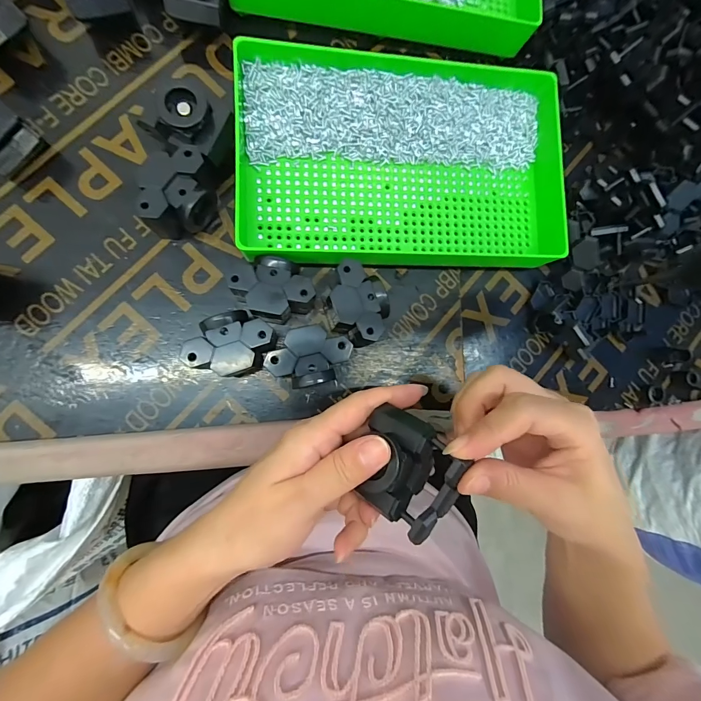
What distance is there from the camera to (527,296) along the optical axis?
0.299m

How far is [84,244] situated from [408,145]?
25.2 cm

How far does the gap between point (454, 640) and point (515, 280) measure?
0.863 ft

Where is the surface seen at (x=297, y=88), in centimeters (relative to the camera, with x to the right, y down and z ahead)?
(-3.9, -19.1, 25.5)

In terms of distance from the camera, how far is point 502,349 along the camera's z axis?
0.293m

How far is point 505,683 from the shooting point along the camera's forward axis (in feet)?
0.619

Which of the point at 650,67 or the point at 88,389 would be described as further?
the point at 650,67

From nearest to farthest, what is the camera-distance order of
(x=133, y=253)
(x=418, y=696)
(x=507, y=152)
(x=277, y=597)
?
(x=418, y=696) < (x=277, y=597) < (x=133, y=253) < (x=507, y=152)

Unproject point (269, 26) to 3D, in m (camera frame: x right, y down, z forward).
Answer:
(-0.065, -0.262, 0.282)

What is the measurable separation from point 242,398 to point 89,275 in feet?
0.457

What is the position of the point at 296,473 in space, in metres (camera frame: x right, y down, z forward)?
(-0.029, 0.066, 0.186)

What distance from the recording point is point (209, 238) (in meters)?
0.265

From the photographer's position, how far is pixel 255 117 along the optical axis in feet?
0.832

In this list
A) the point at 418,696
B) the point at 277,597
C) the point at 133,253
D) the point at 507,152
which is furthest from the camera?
the point at 507,152

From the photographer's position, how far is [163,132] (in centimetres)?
24.2

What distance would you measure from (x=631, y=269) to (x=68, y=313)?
0.455 meters

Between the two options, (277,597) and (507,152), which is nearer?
(277,597)

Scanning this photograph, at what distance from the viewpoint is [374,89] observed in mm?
263

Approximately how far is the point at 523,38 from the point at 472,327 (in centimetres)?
24.0

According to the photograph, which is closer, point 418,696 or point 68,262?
point 418,696

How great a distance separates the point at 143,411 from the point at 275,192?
0.187 metres

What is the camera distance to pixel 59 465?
0.230 metres

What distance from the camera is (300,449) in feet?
0.631
